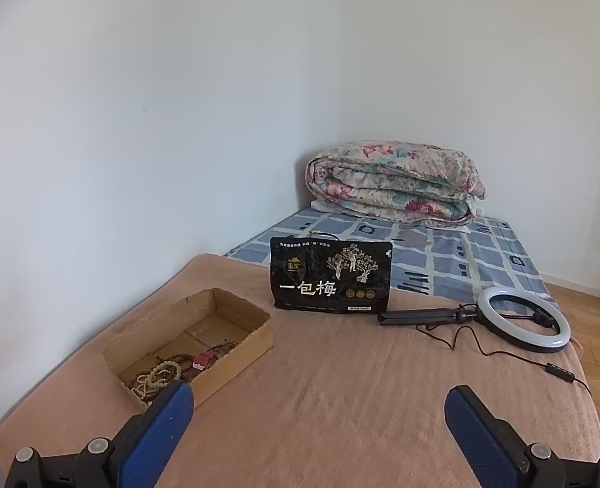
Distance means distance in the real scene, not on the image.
distance from the spot at pixel (538, 308) to the spot at pixel (247, 402) is roughly 710mm
Seen from the camera, of the spot at pixel (247, 402) and the spot at pixel (508, 337) the further one is the spot at pixel (508, 337).
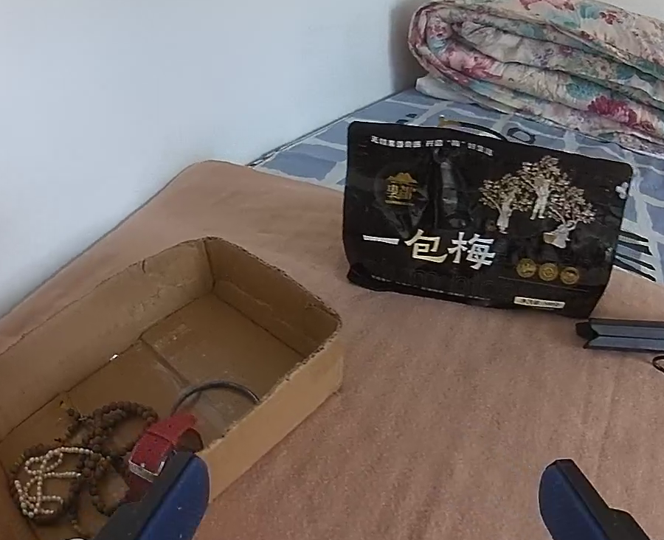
distance from the spot at pixel (449, 457) to the spot at pixel (522, 80) is roughly 902mm
Seen from the camera, of the spot at pixel (46, 37) and the spot at pixel (522, 80) the further one is the spot at pixel (522, 80).
